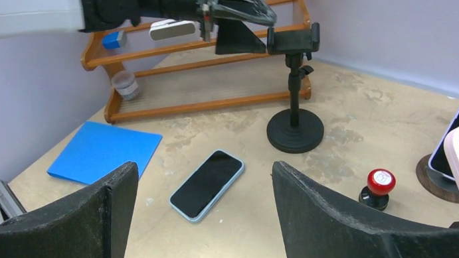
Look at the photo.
After turning this image 90 degrees to the left, is the red-capped knob at (381, 180) in the bottom or top half?
Top.
If you faced the camera, which of your ears, right or left, would be nearer to the red-capped knob at (381, 180)?
Left.
